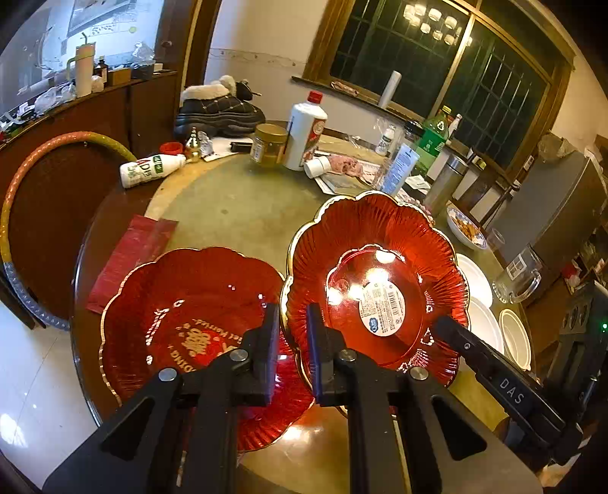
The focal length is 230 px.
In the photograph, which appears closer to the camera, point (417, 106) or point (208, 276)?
point (208, 276)

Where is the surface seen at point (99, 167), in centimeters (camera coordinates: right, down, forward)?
(-88.2, -37.2, 74.8)

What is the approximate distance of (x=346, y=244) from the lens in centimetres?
17.0

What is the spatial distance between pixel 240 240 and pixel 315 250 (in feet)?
0.766

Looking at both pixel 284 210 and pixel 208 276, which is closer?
pixel 208 276

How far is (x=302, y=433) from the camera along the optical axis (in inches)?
7.92

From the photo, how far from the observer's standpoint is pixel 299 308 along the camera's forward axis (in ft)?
0.440

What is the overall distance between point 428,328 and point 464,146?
6.046 feet

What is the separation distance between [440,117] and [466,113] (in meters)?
1.186

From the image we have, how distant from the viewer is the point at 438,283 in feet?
0.567

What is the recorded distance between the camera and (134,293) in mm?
188

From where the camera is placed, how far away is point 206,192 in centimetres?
39.8

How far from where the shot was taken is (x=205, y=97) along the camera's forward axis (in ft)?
1.528

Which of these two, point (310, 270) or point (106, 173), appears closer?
point (310, 270)

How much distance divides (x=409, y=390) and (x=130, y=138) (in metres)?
1.420

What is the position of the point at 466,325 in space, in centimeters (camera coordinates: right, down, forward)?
(14.2, 6.2, 14.5)

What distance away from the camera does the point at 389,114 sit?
4.342 feet

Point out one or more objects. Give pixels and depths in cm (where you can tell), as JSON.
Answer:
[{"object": "white liquor bottle", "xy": [306, 131], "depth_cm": 44.4}, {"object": "glass mug", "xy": [519, 277]}, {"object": "white sticker", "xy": [382, 309], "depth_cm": 16.0}, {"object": "hoop", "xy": [23, 213]}, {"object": "red packet", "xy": [129, 255], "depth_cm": 27.2}, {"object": "jar", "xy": [270, 148], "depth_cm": 45.5}]
